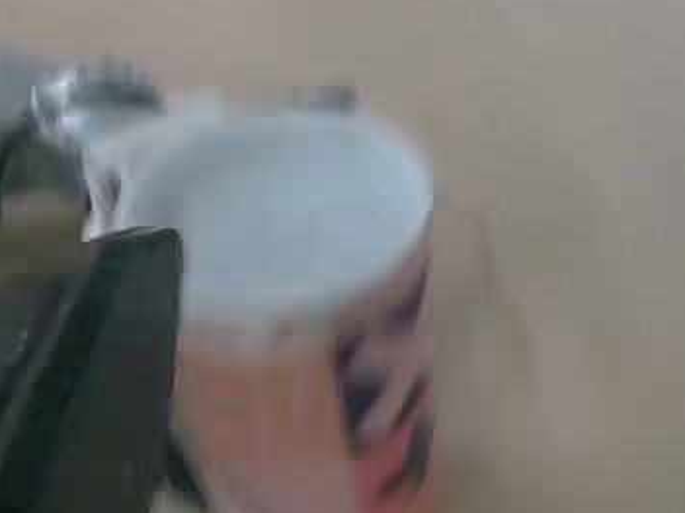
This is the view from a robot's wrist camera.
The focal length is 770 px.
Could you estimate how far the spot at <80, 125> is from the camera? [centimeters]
The camera is 28.5 cm from the spot at <80, 125>.
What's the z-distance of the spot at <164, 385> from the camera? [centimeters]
It's roughly 8.8 cm from the lens.
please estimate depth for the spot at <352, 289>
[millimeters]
142 mm or so.
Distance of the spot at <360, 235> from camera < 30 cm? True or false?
True.
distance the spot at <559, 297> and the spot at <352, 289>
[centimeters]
About 17.9 cm, straight-line.
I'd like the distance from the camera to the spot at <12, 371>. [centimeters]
Maybe 6.6 cm.
